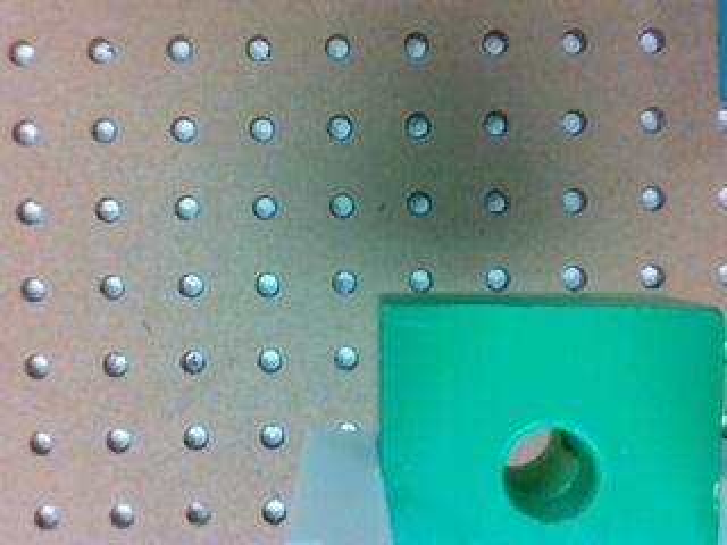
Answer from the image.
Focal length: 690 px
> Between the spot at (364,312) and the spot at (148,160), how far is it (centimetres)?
roughly 8.4 centimeters
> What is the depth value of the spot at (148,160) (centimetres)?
roughly 22.1 centimeters
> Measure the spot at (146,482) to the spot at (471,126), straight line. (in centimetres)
roughly 15.5 centimeters
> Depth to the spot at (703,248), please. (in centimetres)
roughly 22.5 centimeters
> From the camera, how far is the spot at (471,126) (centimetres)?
roughly 22.1 centimeters
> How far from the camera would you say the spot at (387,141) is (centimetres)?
roughly 22.1 centimeters
